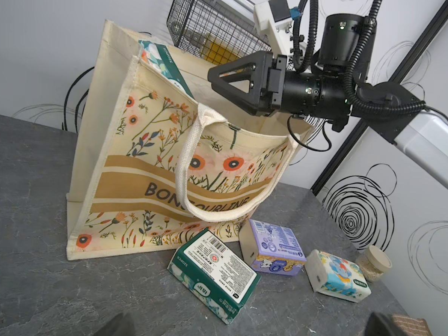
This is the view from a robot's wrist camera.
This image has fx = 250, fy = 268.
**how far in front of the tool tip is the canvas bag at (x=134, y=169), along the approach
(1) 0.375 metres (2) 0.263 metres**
(2)

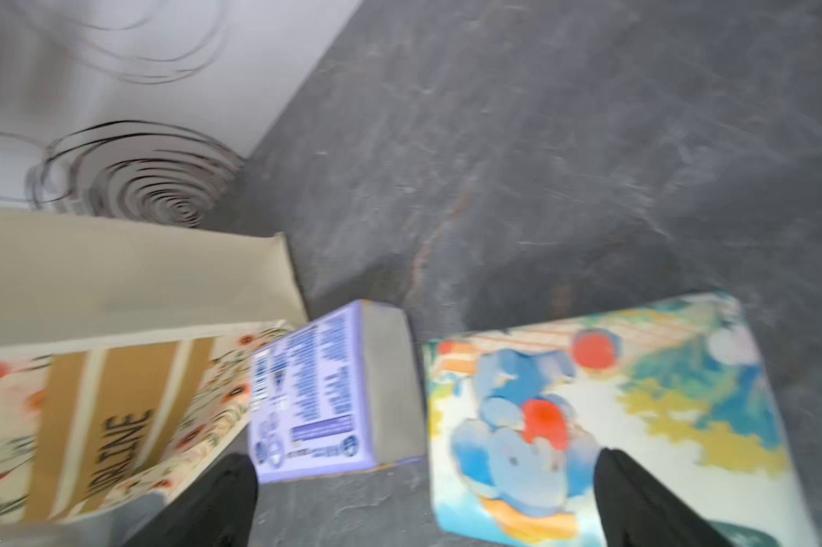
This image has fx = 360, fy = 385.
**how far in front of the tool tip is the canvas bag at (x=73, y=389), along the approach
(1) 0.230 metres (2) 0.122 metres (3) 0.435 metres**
(2)

